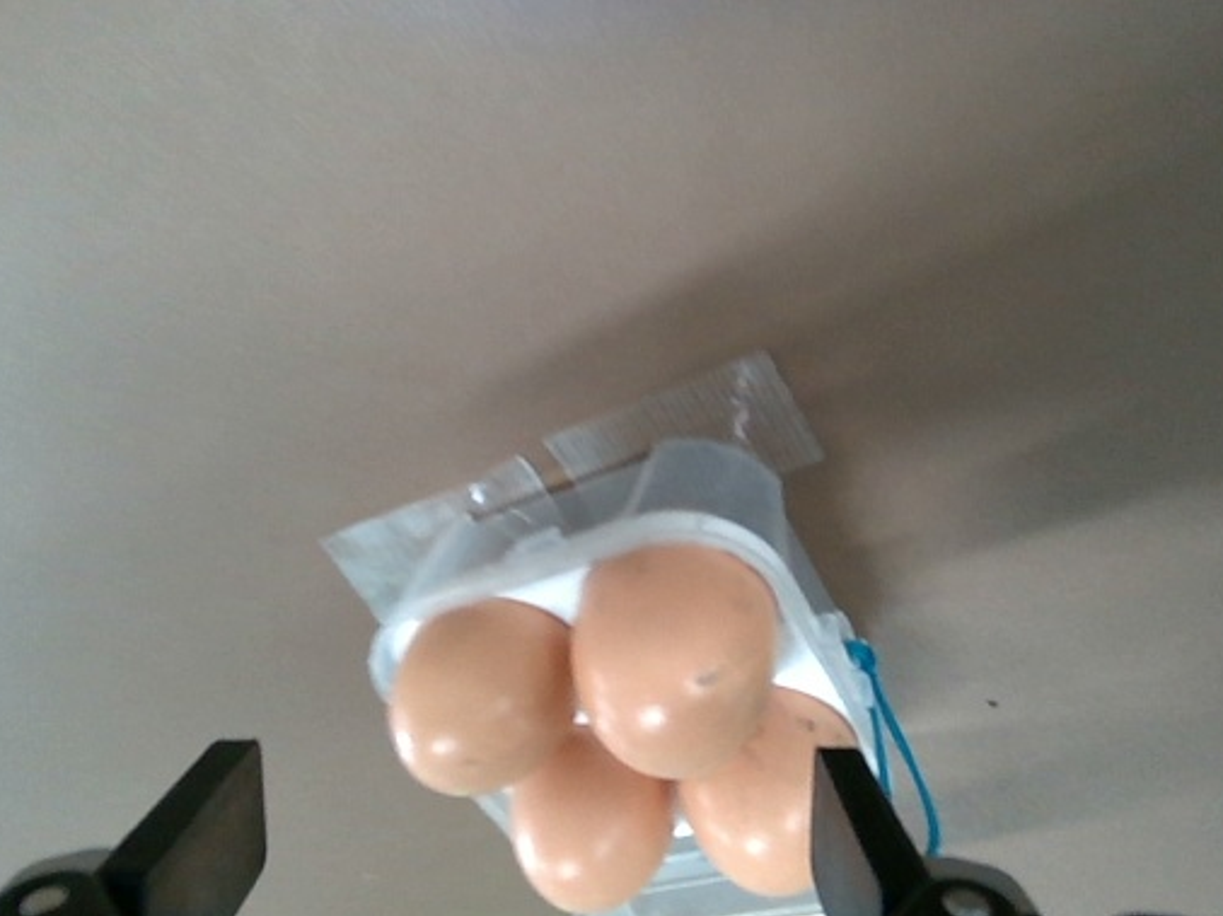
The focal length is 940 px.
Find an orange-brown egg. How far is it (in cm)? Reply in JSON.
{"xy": [482, 711], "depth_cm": 17.6}
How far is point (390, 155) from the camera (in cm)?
18.5
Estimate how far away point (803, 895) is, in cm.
26.5
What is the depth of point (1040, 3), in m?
0.153
